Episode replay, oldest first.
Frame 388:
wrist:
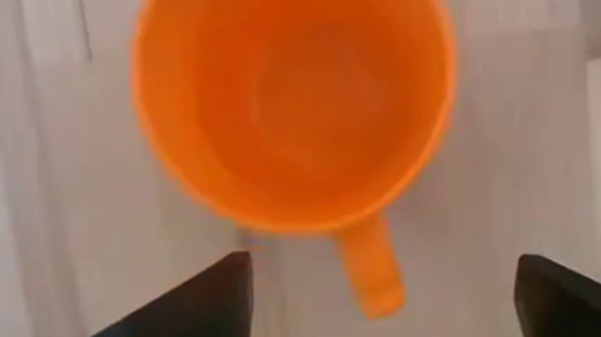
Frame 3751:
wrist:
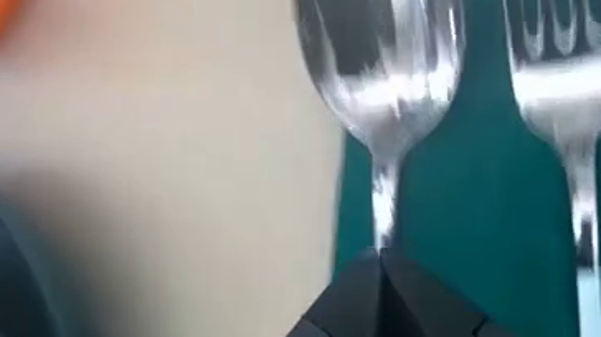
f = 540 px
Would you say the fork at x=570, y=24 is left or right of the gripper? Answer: right
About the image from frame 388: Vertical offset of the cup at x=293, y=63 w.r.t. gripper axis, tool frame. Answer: up 1.1 in
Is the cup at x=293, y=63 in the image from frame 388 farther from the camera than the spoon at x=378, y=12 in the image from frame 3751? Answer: yes
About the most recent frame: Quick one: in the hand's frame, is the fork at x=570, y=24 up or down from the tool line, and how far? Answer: up 1.9 in
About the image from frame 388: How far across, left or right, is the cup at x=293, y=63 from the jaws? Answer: left 1.1 in
